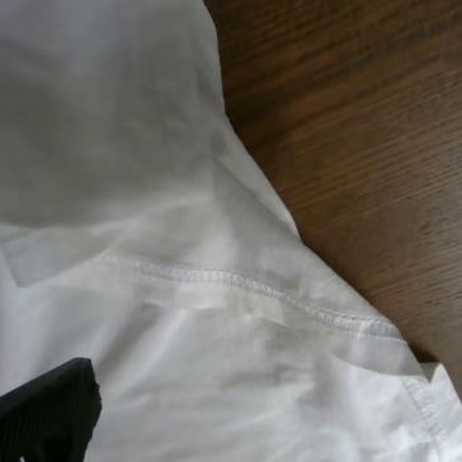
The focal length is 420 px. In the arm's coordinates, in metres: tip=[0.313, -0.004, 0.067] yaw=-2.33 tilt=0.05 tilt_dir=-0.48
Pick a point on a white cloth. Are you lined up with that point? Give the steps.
White cloth: pixel (154, 276)
Going straight down, the gripper lands at: (294, 246)
Error right in the image ≈ -0.058 m
Error up in the image ≈ -0.015 m
Image right, in the arm's axes = (cos(yaw), sin(yaw)) = (cos(-2.33), sin(-2.33)) = (-0.688, -0.725)
Image up, in the arm's axes = (-sin(yaw), cos(yaw)) = (0.725, -0.688)
Move = error right × image right + error up × image up = -0.058 × (-0.688, -0.725) + (-0.015) × (0.725, -0.688) = (0.029, 0.052) m
Goal = tip + move = (0.313, -0.004) + (0.029, 0.052) = (0.342, 0.048) m
Length of the move = √(0.029² + 0.052²) = 0.060 m
Lined up (within 0.02 m)? 0.060 ≥ 0.02, so no
